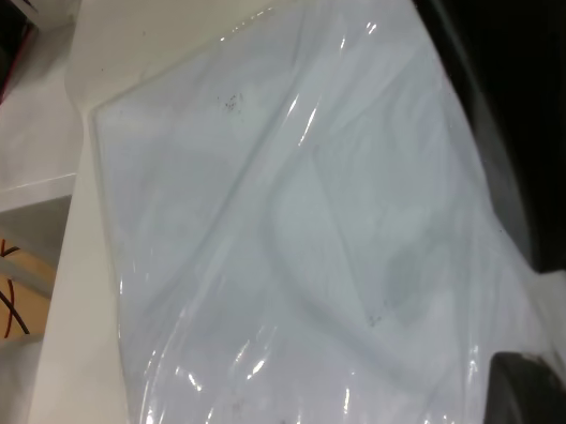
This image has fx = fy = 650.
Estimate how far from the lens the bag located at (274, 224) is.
0.280 meters.
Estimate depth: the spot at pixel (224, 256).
0.284 meters.
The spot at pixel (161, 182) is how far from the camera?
0.324 meters.
